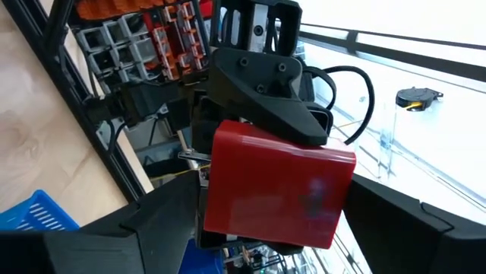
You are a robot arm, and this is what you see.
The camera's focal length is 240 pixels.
1. Does the basket at (36,215) lie left or right of the jaws?
left
2. Is the red adapter at (281,181) less than 3 centimeters from where the fingers end? True or false?
true
3. How much do I need to move up or down, in my own frame, to center the gripper on the basket at (36,215)?
down 13 centimeters
